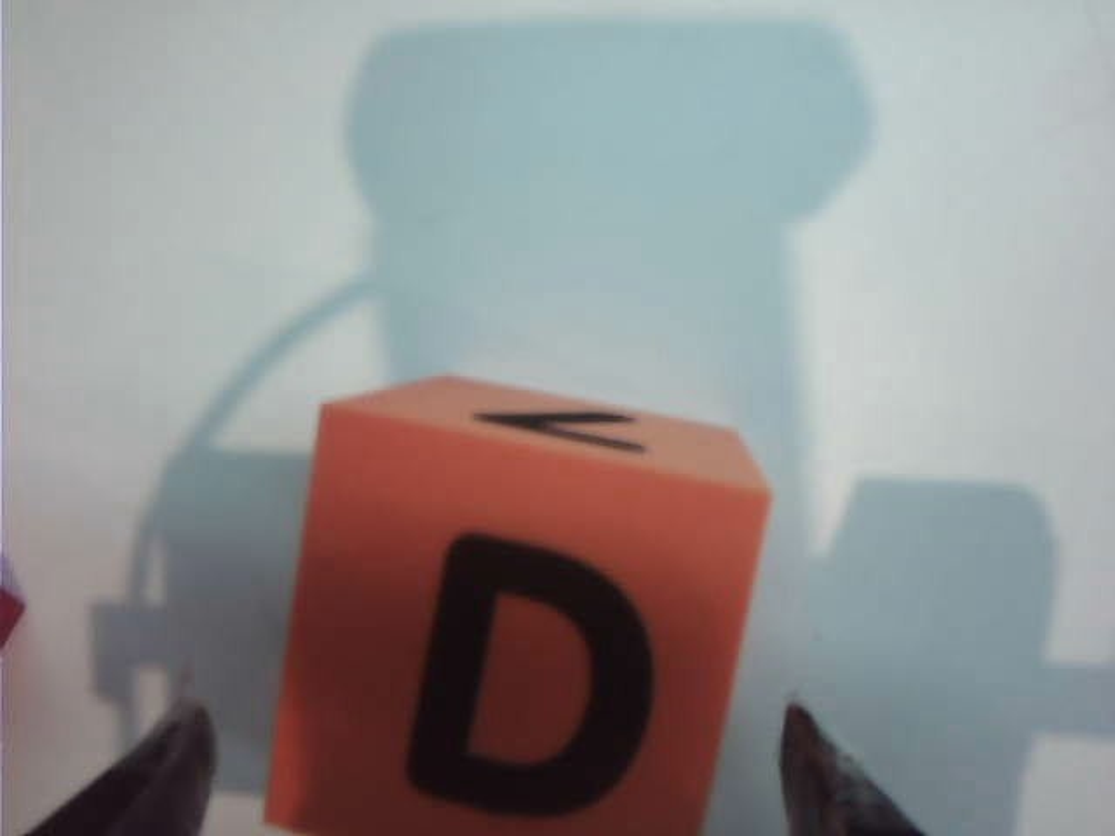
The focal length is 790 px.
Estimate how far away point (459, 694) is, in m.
0.09
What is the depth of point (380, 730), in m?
0.09
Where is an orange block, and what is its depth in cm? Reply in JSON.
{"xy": [528, 566], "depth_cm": 8.7}
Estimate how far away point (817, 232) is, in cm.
13.0
